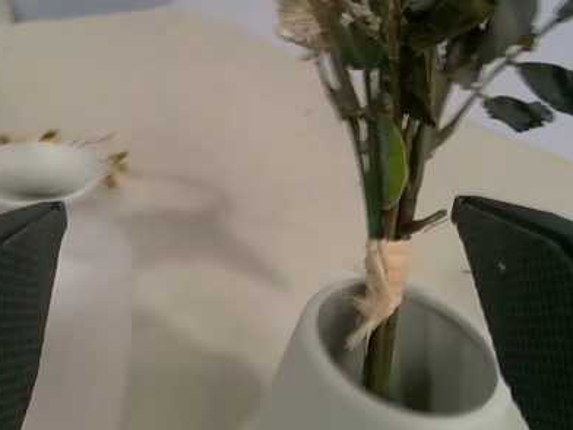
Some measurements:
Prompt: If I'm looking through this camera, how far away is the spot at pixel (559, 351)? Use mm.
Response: 79 mm

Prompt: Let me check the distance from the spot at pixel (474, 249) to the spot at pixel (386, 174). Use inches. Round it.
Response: 3 in

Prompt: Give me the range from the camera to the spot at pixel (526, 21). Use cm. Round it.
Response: 14 cm

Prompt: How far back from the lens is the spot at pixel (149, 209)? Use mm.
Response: 426 mm

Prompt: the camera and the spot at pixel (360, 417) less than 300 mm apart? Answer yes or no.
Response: Yes

